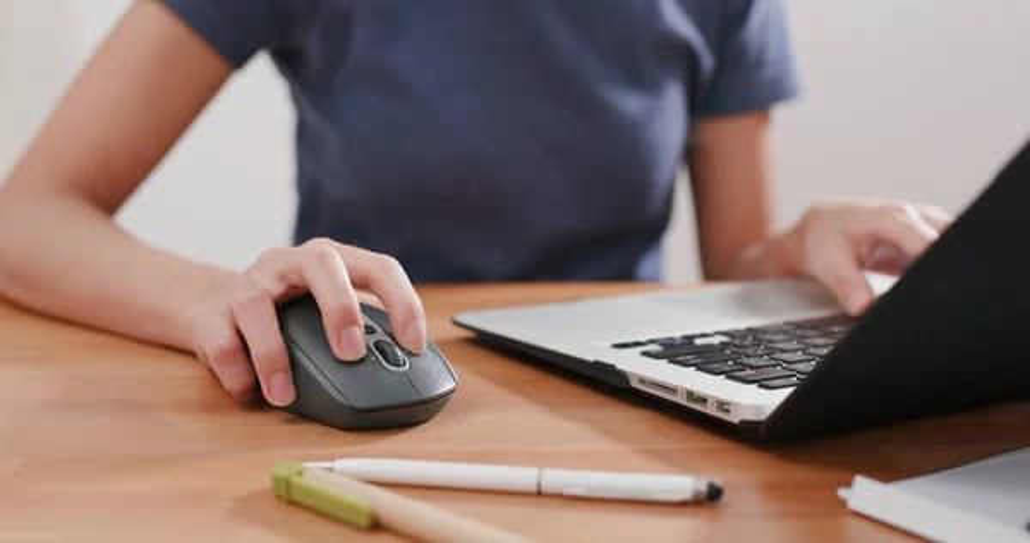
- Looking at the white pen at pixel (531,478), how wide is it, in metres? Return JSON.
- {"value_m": 0.009}
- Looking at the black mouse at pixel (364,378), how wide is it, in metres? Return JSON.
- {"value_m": 0.069}
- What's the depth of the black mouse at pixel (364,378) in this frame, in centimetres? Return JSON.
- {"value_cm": 65.2}
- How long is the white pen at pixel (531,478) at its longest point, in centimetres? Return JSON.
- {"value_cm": 15.1}
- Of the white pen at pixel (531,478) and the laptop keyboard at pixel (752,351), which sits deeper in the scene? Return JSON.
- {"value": "laptop keyboard"}
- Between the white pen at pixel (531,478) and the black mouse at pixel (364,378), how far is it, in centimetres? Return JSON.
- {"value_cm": 10.1}
